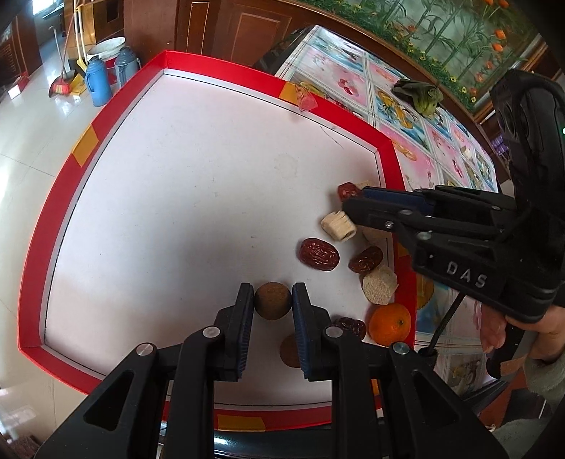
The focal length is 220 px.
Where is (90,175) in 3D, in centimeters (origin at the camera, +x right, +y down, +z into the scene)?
(-13.2, -3.8, 10.8)

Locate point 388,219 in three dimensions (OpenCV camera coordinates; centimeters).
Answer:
(6.2, -0.6, 11.9)

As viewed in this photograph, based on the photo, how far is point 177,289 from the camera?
0.369 ft

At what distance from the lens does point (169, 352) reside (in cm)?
6.7

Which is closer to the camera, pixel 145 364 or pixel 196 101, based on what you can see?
pixel 145 364

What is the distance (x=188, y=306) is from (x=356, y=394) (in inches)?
3.86

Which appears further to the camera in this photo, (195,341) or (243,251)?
(243,251)

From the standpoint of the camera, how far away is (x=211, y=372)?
62mm

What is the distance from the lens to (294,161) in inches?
7.05

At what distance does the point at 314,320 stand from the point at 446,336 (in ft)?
0.74

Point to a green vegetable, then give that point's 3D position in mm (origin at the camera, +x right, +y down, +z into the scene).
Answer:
(420, 96), at (302, -287, 349)

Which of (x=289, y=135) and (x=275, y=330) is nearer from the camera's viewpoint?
(x=275, y=330)

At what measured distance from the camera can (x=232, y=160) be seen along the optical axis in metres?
0.15

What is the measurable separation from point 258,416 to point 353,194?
0.16 metres

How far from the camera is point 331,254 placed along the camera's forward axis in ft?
0.46

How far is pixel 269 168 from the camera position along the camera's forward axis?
16.6cm

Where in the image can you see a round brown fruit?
(273, 300)

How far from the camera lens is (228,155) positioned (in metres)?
0.15

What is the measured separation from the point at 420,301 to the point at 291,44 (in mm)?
436
